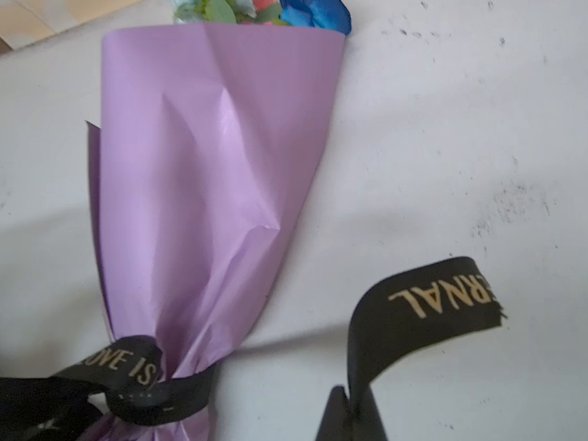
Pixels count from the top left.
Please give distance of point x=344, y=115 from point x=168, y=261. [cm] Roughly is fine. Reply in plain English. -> Around 19 centimetres.
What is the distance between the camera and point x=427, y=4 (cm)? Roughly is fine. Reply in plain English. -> That's 33 centimetres.
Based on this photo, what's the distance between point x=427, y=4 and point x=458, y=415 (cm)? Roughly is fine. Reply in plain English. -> About 33 centimetres, straight-line.
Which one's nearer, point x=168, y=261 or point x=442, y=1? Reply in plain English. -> Pretty sure it's point x=168, y=261.
